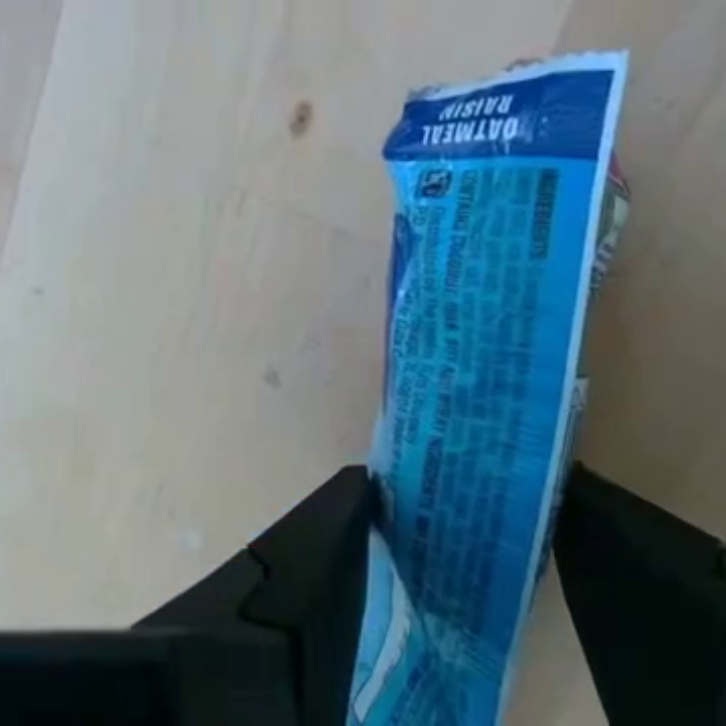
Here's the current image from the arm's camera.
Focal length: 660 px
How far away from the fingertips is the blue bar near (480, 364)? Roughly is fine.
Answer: 0.03 metres
